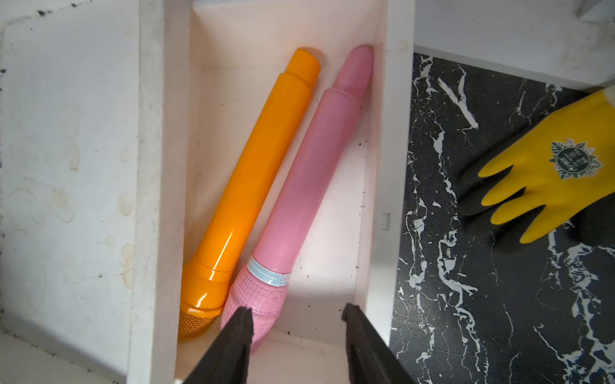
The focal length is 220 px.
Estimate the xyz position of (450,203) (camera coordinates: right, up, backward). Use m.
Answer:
(0.209, -0.011, -0.296)

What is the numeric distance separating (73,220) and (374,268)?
201 mm

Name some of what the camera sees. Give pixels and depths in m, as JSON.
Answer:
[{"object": "pink microphone", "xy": [299, 186], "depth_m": 0.158}, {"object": "open drawer", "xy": [387, 166], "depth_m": 0.111}, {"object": "orange microphone", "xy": [252, 172], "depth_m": 0.168}]

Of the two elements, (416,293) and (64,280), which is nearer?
(64,280)

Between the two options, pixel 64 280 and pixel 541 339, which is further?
pixel 541 339

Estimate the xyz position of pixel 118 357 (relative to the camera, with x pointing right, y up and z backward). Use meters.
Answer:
(-0.119, -0.101, -0.142)

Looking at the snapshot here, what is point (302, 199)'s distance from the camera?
6.24 inches

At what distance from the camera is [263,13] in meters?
0.139

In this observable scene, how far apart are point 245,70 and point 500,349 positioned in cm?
43.9

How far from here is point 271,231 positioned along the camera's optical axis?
0.162 metres

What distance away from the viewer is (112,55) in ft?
0.441

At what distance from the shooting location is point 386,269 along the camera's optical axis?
0.113 meters

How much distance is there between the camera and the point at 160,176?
0.394 feet

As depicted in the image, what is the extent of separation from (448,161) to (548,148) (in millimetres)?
96

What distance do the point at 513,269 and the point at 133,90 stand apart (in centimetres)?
43.3

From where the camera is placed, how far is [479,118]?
285 mm

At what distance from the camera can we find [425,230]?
305 mm
